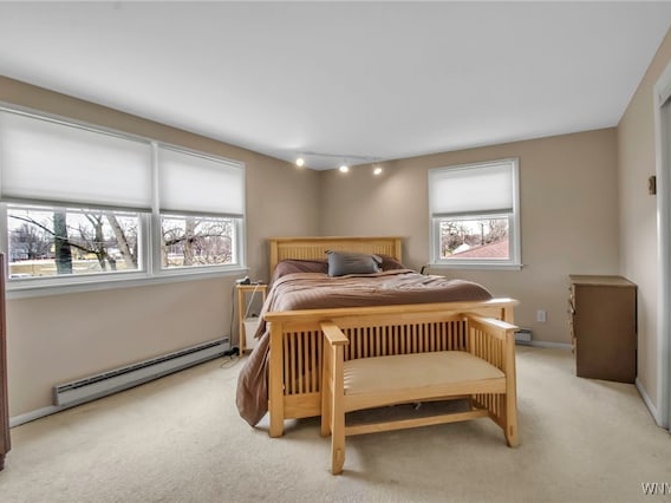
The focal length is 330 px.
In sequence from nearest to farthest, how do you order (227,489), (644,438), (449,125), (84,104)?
(227,489), (644,438), (84,104), (449,125)

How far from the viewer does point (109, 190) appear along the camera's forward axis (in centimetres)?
266

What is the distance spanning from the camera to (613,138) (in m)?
3.26

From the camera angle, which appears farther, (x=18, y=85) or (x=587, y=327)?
(x=587, y=327)

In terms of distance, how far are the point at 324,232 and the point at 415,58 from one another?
3141 mm

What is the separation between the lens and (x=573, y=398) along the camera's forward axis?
2.40 meters

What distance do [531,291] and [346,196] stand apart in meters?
2.61

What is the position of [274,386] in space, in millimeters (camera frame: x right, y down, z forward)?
(-365, 812, 1974)

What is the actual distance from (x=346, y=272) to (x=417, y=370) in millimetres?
1795

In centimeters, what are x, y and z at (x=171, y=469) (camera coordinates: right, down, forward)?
(-84, 112, 169)

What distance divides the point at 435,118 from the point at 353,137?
87cm

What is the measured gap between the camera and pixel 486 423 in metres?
2.08

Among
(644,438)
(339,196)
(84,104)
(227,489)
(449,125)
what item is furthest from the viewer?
(339,196)

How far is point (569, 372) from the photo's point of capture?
9.38ft

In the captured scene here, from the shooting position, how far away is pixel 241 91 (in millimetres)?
2421

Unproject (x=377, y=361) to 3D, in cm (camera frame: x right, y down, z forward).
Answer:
(25, 66, 196)

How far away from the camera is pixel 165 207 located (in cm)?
309

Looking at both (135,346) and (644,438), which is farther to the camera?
(135,346)

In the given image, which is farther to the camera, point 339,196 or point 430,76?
point 339,196

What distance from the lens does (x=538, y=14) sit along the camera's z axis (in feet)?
5.42

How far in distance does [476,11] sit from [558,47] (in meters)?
0.69

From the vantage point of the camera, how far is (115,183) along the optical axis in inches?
106

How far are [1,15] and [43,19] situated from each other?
7.3 inches
